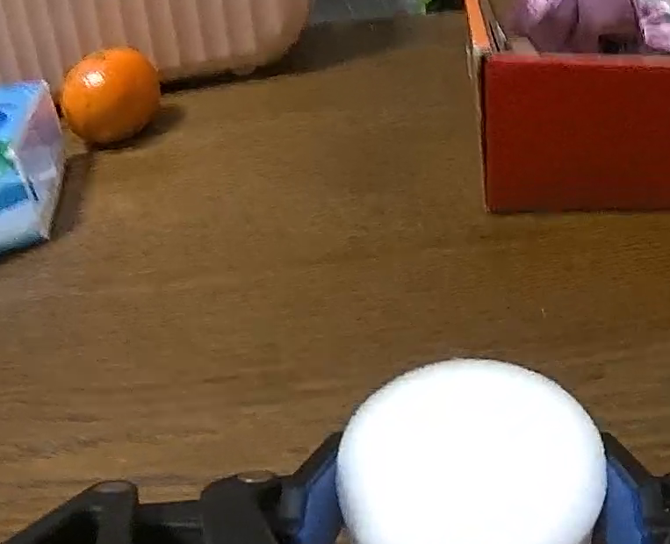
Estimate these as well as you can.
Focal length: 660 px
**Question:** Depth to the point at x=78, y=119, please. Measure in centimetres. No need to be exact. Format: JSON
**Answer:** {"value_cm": 37}

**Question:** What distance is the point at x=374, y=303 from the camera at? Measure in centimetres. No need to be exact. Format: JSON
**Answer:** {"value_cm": 24}

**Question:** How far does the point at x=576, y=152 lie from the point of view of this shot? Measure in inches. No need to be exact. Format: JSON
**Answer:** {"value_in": 10}

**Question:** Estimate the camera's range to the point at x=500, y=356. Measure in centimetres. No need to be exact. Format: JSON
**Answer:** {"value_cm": 21}

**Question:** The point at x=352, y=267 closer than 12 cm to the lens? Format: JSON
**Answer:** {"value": false}

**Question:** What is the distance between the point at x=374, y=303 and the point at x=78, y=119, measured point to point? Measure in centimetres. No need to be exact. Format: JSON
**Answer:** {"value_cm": 24}

